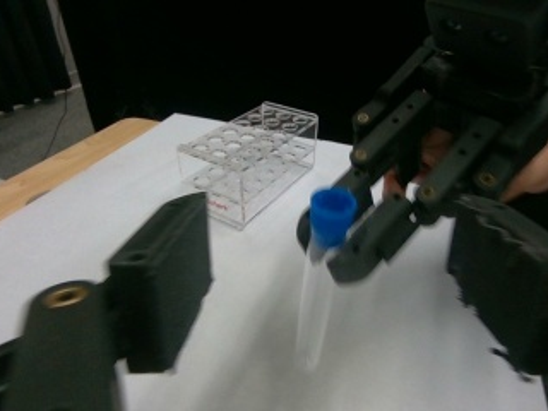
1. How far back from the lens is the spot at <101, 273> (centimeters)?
33.5
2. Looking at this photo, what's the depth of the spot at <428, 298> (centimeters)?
31.1
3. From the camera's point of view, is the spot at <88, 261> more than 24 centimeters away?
yes
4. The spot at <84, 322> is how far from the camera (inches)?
2.5
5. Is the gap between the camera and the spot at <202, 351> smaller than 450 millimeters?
yes
